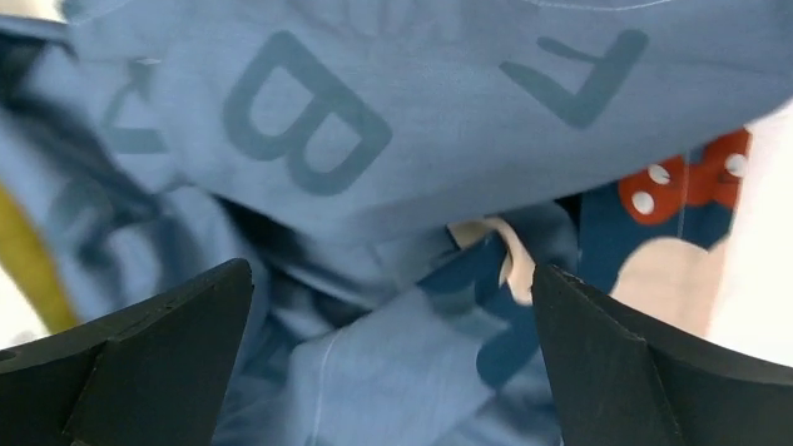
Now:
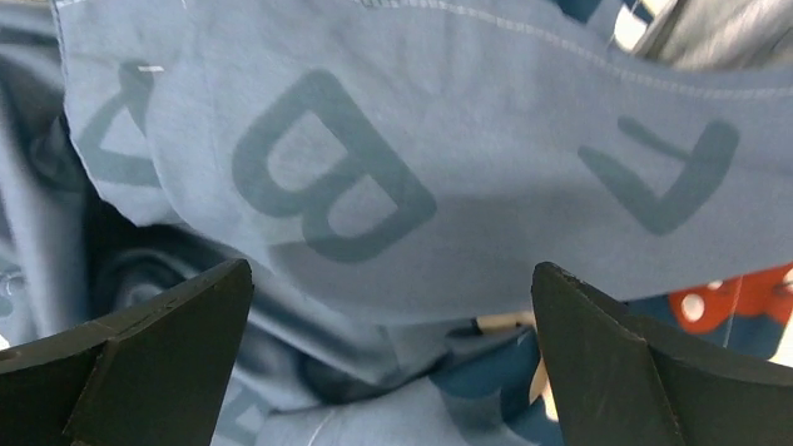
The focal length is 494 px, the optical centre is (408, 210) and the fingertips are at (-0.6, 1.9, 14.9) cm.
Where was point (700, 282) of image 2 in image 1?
[635, 169]
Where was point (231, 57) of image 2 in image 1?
[211, 33]
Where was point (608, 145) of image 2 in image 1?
[527, 59]
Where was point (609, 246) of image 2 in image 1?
[540, 144]
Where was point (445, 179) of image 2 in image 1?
[394, 105]
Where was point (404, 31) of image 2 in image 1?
out of view
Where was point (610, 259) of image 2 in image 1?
[544, 157]
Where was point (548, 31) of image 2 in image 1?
out of view
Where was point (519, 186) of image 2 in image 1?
[455, 102]
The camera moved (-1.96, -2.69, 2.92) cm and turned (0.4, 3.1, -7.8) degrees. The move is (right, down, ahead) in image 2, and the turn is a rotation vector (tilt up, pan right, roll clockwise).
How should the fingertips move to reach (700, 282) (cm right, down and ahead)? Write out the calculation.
Match in image 1: (635, 169)
Lens distortion: small
Without the rotation = (635, 169) rotated by (-0.4, -3.1, 7.8) degrees = (607, 202)
Shift in x = 607 - 700 = -93 px
Pixels from centre = 607 - 408 = 199 px
Depth = (focal length * move right - pixels from centre * move ahead) / shift = (494 * (-1.96) - 199 * 2.92) / (-93) = (-968.24 - 581.08) / (-93) = -1549.32 / (-93) = 16.7 cm
Right of the camera = (x - centre x) * depth / focal length = (700 - 408) * 16.7 / 494 = 9.9 cm
Down from the camera = (y - centre y) * depth / focal length = (282 - 210) * 16.7 / 494 = 2.4 cm
From the fingertips = (right, down, depth) - fingertips = (9.9, 2.4, 16.7) - (-0.6, 1.9, 14.9) = (10.5, 0.5, 1.8) cm
Is that point where the fingertips would close? no
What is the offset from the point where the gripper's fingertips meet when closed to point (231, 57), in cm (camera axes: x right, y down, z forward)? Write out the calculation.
Match in image 1: (211, 33)
Lens distortion: small
Without the rotation = (211, 33) rotated by (-0.4, -3.1, 7.8) degrees = (206, 6)
Shift in y = 6 - 57 = -51 px
Pixels from centre = 6 - 210 = -204 px
Depth = (focal length * move down - pixels from centre * move ahead) / shift = (494 * (-2.69) - (-204) * 2.92) / (-51) = (-1328.86 - (-595.68)) / (-51) = -733.18 / (-51) = 14.4 cm
Right of the camera = (x - centre x) * depth / focal length = (231 - 408) * 14.4 / 494 = -5.2 cm
Down from the camera = (y - centre y) * depth / focal length = (57 - 210) * 14.4 / 494 = -4.5 cm
From the fingertips = (right, down, depth) - fingertips = (-5.2, -4.5, 14.4) - (-0.6, 1.9, 14.9) = (-4.6, -6.4, -0.5) cm
Is that point where the fingertips would close? no
